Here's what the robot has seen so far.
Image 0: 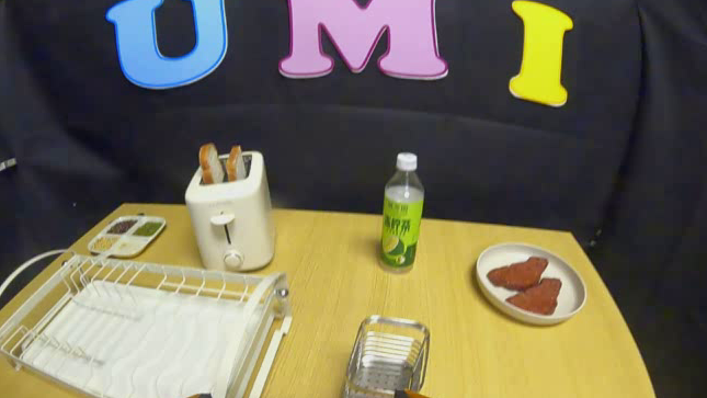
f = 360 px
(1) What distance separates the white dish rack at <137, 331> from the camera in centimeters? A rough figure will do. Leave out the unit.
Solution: 41
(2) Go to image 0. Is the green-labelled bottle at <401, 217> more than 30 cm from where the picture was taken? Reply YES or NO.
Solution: YES
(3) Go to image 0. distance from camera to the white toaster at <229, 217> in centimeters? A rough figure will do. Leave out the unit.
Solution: 50
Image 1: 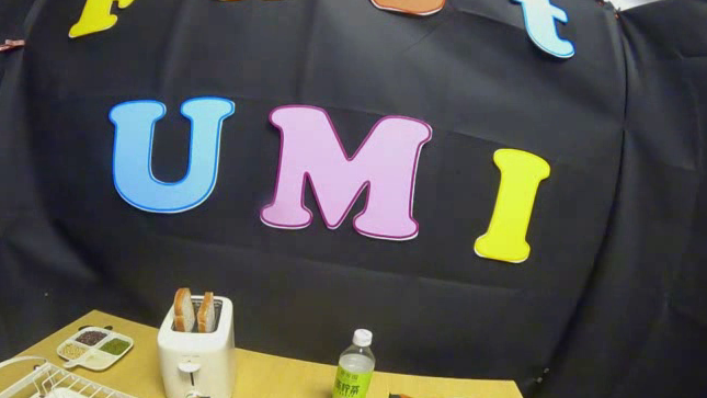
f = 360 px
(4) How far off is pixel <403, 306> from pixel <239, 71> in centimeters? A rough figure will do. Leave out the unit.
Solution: 72
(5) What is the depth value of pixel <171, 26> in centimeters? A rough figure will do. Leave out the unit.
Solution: 70
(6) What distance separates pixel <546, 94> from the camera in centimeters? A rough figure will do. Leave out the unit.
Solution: 77
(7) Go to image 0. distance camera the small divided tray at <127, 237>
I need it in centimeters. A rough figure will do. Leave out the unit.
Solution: 64
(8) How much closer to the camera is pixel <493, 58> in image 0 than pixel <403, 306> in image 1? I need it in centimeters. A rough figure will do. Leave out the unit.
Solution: 12
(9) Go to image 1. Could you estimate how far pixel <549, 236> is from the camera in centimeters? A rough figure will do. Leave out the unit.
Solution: 80
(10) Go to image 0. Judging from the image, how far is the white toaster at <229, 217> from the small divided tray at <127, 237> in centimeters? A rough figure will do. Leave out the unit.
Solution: 33
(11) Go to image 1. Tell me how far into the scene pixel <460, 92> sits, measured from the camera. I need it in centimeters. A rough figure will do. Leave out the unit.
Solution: 75
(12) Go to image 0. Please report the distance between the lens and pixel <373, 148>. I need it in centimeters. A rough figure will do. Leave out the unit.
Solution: 78
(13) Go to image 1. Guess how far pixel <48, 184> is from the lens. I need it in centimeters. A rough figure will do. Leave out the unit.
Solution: 72
